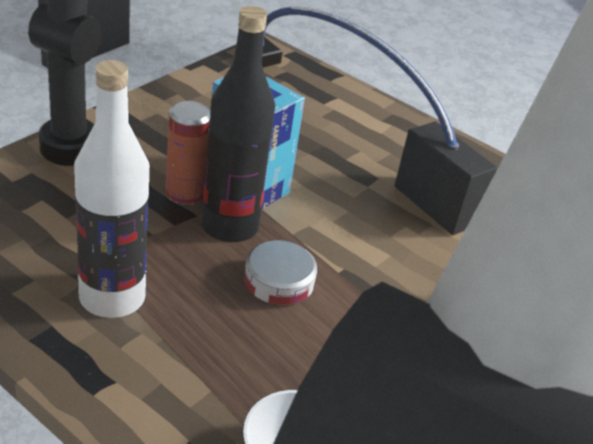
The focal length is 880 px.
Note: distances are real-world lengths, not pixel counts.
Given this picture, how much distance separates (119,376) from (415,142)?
20.25 inches

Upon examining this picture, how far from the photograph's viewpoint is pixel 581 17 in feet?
1.122

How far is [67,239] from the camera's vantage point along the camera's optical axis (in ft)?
3.562

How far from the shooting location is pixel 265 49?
147.3 centimetres

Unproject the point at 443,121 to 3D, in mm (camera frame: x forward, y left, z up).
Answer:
(1168, -193, 132)

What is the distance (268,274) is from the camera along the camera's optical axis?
3.387 feet

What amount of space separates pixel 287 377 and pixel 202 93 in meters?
0.585

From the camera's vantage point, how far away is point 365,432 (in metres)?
0.263

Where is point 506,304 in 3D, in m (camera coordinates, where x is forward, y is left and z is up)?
(0.282, -0.066, -0.026)

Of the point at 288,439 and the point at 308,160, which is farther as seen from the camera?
the point at 308,160

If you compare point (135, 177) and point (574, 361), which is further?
point (135, 177)

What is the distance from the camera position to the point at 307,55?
1531 mm

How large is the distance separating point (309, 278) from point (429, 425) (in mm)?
778

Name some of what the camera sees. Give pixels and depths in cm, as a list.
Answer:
- bottle (239,138): 102.0 cm
- can (280,273): 103.6 cm

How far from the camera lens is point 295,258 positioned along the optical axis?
106.0 centimetres

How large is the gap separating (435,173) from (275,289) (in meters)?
0.298

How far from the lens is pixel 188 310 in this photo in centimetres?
101.8

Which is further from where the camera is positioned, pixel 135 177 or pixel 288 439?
pixel 135 177
